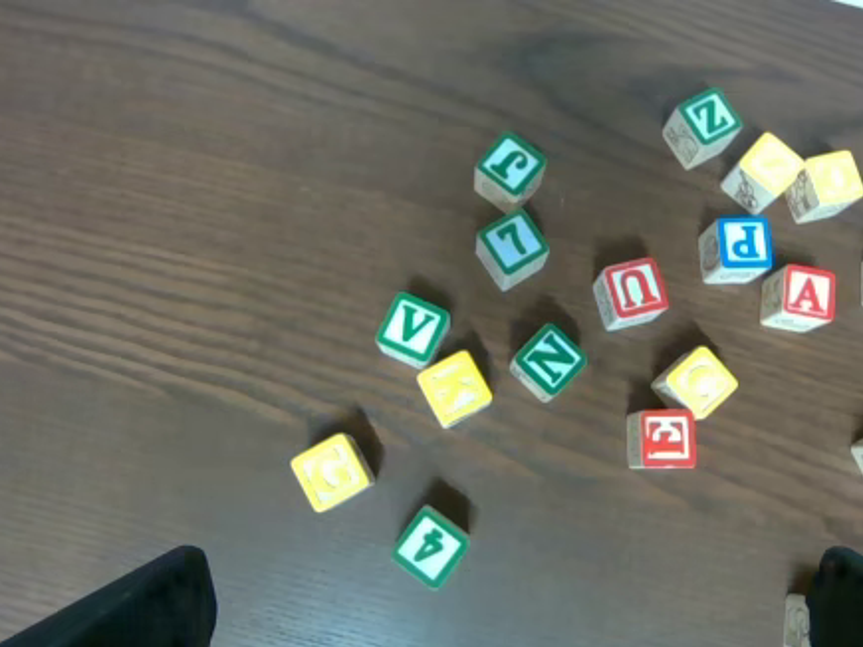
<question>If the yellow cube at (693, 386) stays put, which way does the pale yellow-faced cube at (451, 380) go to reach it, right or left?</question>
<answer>right</answer>
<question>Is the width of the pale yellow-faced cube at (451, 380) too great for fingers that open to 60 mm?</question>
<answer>no</answer>
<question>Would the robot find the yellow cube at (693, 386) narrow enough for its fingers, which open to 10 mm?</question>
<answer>no</answer>
